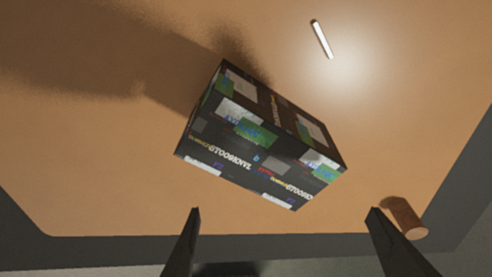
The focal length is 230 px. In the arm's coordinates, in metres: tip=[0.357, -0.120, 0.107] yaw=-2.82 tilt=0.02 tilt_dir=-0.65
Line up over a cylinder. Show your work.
Cylinder: at (407, 218)
Going straight down, the gripper lands at: (276, 164)
Error right in the picture: about 0.160 m
Error up in the picture: about -0.112 m
Picture right, in the arm's axes = (cos(yaw), sin(yaw)) = (cos(-2.82), sin(-2.82)) = (-0.949, -0.316)
Picture up, in the arm's axes = (-sin(yaw), cos(yaw)) = (0.316, -0.949)
Move = error right * picture right + error up * picture up = 0.160 * (-0.949, -0.316) + (-0.112) * (0.316, -0.949) = (-0.187, 0.056) m
Target = tip + move = (0.357, -0.120) + (-0.187, 0.056) = (0.170, -0.064) m
Distance to move = sqrt((-0.187)^2 + 0.056^2) = 0.195 m
Lined up before the move (within 0.02 m)? 0.195 >= 0.02, so no
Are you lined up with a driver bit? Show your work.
Driver bit: at (322, 39)
Going straight down, the gripper lands at: (276, 164)
Error right in the picture: about 0.037 m
Error up in the picture: about 0.073 m
Picture right, in the arm's axes = (cos(yaw), sin(yaw)) = (cos(-2.82), sin(-2.82)) = (-0.949, -0.316)
Picture up, in the arm's axes = (-sin(yaw), cos(yaw)) = (0.316, -0.949)
Move = error right * picture right + error up * picture up = 0.037 * (-0.949, -0.316) + 0.073 * (0.316, -0.949) = (-0.012, -0.081) m
Target = tip + move = (0.357, -0.120) + (-0.012, -0.081) = (0.345, -0.201) m
Distance to move = sqrt((-0.012)^2 + (-0.081)^2) = 0.082 m
Lined up (within 0.02 m)? 0.082 >= 0.02, so no
